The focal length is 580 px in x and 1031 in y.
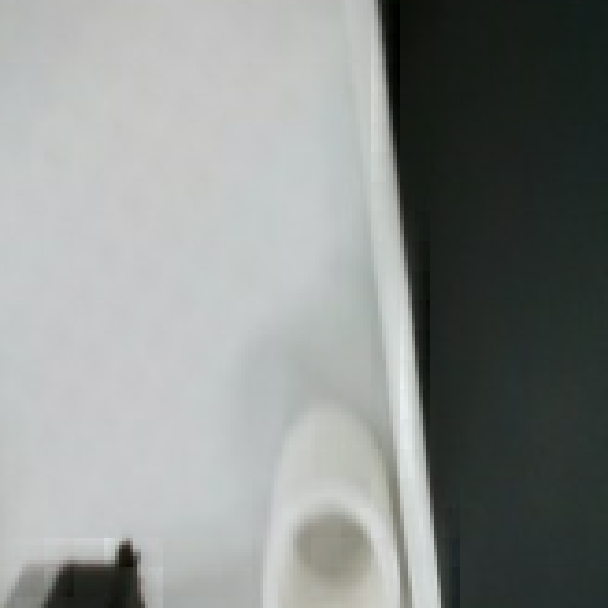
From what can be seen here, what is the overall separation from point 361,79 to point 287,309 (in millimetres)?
39

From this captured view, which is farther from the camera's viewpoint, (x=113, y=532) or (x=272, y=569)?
(x=113, y=532)

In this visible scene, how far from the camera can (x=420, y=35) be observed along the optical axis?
0.14m

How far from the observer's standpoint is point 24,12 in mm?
148

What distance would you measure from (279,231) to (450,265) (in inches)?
1.79

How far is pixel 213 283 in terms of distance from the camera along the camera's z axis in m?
0.16

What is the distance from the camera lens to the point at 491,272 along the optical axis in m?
0.15

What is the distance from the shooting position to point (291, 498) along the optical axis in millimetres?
142

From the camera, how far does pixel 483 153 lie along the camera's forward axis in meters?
0.15

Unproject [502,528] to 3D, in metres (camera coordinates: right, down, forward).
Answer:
(0.057, 0.036, 0.165)

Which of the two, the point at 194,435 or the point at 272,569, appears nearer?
the point at 272,569

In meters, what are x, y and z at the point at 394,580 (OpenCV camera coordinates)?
(0.022, 0.038, 0.143)

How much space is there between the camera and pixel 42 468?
0.551ft

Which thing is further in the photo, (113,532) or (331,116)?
(113,532)

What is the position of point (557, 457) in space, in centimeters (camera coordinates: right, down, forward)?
(7.1, 2.4, 16.1)

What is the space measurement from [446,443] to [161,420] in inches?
3.11

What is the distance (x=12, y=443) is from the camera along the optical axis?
0.17 metres

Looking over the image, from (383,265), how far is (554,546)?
70 millimetres

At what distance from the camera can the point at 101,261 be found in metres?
0.16

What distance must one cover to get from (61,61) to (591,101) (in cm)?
13.3

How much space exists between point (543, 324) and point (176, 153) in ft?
0.33
